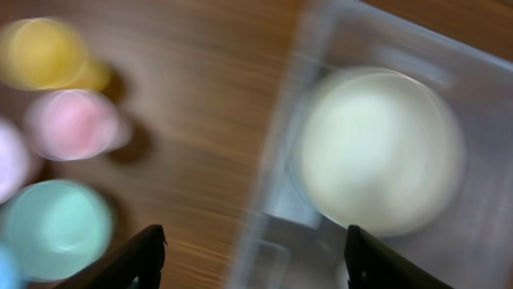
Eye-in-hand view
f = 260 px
If this photo were rotated 90 degrees counterclockwise, would the pink cup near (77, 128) end up nearer the bottom or top?
Answer:
bottom
If the pink cup were knocked straight sideways toward the closer of the photo's left and right edges, which edge would it head for, left or right?
Answer:
left
